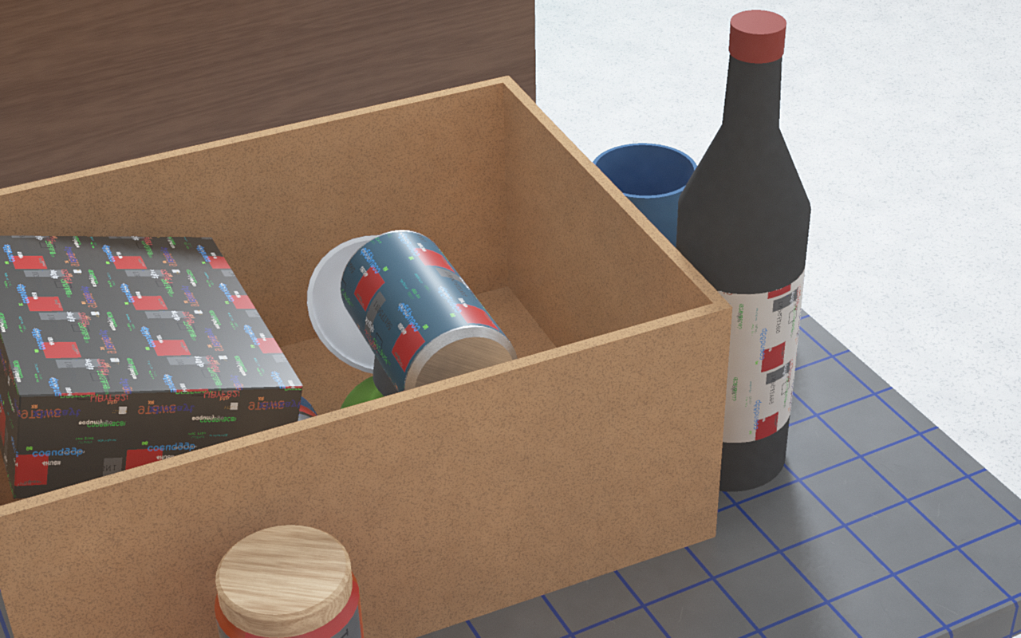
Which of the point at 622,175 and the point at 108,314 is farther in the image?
the point at 622,175

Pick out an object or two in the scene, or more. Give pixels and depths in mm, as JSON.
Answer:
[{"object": "jar", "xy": [287, 587], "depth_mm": 760}, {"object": "can", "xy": [419, 312], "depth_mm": 886}]

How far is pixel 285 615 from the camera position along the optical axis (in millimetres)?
746

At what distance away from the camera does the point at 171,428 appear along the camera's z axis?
84.7 centimetres

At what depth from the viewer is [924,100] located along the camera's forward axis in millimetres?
2928

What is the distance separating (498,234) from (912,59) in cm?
208.2

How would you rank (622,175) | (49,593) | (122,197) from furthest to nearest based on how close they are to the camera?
(622,175), (122,197), (49,593)

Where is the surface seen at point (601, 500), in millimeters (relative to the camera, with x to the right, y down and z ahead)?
(51, 103, 924)

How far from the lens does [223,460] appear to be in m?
0.796

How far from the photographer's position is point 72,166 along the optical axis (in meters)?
1.329

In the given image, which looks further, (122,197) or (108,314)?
(122,197)

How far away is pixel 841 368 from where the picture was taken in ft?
3.658

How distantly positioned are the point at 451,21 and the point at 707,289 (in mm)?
603

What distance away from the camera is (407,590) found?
89.8cm

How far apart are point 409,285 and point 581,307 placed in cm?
19.3

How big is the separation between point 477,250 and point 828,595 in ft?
1.216

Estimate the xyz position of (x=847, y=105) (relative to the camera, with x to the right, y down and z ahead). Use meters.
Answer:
(0.603, -0.382, 2.917)

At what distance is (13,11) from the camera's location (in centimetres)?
124.0
